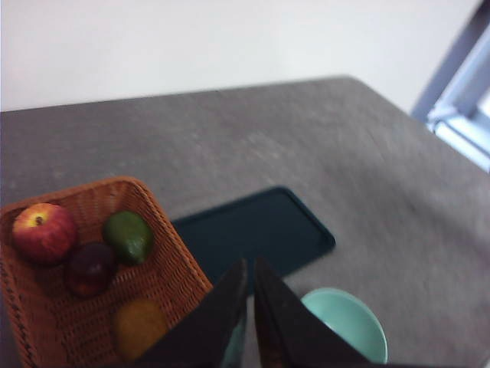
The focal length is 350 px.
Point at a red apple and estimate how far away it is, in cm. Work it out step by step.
Position in the image: (45, 231)
Opposite edges: (22, 211), (66, 253)
Apparent size = sqrt((66 - 22)^2 + (253 - 211)^2) = 61 px
Physical size: about 7.2 cm
Distance = focal length * physical size / apparent size = 350 * 7.2 / 61 = 41.3 cm
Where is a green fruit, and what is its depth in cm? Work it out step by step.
Position in the image: (129, 237)
Opposite edges: (112, 215), (146, 258)
Apparent size = sqrt((146 - 112)^2 + (258 - 215)^2) = 55 px
Physical size: about 7.5 cm
Distance = focal length * physical size / apparent size = 350 * 7.5 / 55 = 47.7 cm
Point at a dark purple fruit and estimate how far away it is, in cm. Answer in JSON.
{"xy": [90, 268], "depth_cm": 40.2}
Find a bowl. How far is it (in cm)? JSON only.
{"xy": [348, 326], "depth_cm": 47.4}
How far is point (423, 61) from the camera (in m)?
1.41
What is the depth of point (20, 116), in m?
0.66
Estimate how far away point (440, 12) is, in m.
1.23
